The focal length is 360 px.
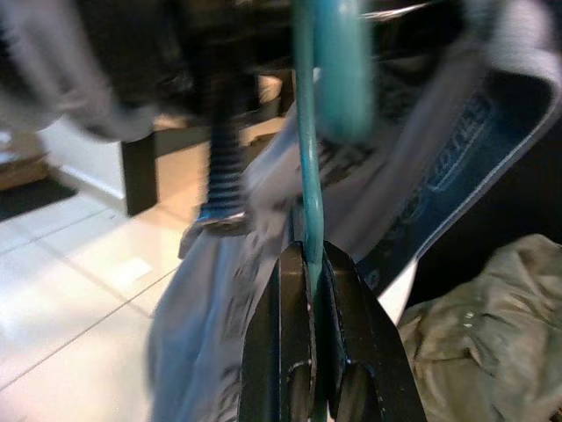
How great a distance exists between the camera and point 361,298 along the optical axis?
0.257 feet

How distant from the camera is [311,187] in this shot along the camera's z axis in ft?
0.306

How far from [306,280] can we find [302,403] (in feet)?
0.083

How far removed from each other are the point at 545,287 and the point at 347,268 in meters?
0.939

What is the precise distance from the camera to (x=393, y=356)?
0.068 meters

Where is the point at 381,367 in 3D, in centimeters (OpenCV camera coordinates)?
(1.9, 3.0, 6.5)

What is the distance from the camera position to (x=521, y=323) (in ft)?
2.520

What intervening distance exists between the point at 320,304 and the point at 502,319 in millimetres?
880

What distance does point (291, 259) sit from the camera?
3.31 inches

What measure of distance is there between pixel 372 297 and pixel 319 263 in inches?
0.60

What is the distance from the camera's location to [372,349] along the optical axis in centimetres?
6.8

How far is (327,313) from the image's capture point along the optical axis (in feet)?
0.256

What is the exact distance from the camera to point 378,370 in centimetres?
6.5

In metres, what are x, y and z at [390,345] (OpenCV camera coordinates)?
(0.022, 0.028, 0.070)

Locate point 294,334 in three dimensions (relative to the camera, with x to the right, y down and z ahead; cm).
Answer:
(0.3, 2.4, 6.7)

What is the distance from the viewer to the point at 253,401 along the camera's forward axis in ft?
0.209
